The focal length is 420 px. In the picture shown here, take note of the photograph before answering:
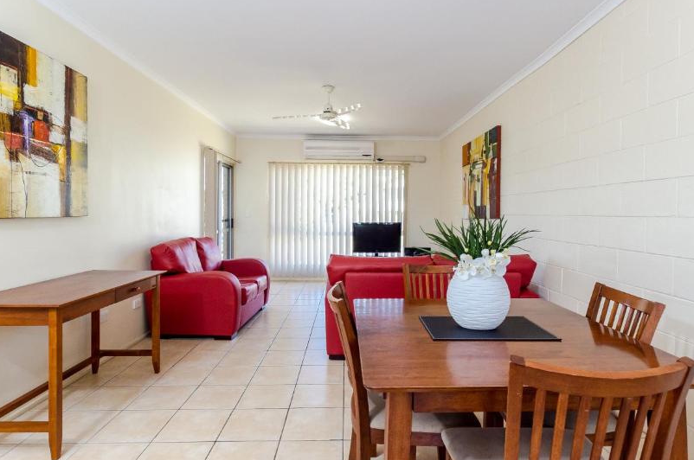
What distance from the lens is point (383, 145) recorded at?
7212mm

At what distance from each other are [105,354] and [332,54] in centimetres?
291

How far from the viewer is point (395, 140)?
7.21 metres

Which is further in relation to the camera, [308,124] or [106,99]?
[308,124]

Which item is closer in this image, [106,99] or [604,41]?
[604,41]

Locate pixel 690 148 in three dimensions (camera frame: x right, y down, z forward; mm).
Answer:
(1642, -393, 1999)

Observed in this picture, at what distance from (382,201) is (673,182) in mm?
5302

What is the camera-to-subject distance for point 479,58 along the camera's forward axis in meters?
3.55

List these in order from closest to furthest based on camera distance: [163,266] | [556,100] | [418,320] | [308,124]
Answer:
[418,320]
[556,100]
[163,266]
[308,124]

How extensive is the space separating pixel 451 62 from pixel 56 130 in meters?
3.04

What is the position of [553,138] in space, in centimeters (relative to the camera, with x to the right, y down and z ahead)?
(164, -73, 332)

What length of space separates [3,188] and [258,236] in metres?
4.95

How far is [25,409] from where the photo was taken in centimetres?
252

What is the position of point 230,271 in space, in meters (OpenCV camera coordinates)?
(-1.44, 0.52, 5.24)

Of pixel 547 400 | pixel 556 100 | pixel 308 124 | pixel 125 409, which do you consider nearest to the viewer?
pixel 547 400

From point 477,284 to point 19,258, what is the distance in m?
2.53

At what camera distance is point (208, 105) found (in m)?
5.22

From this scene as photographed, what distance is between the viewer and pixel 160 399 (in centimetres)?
274

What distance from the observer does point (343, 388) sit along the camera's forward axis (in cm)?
289

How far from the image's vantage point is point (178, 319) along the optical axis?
396cm

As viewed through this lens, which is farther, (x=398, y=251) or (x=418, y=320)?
(x=398, y=251)

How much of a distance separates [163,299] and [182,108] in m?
2.19

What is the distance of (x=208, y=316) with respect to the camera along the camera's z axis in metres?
3.95
